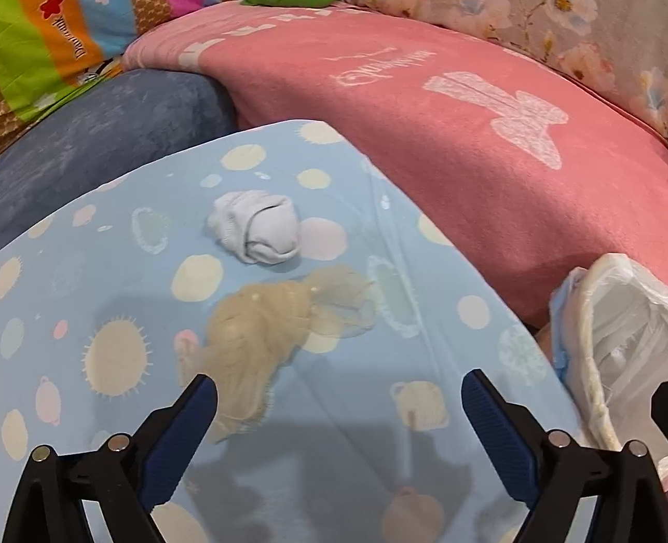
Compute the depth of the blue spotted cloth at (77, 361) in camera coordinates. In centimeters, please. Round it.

19 cm

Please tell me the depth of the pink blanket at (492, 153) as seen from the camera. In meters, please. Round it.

0.31 m

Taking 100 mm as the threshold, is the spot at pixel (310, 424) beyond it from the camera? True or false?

True

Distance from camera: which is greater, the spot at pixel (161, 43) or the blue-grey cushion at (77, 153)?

The spot at pixel (161, 43)

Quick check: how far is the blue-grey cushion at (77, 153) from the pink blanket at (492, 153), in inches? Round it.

24 in

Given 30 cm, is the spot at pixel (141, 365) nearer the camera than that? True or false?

True

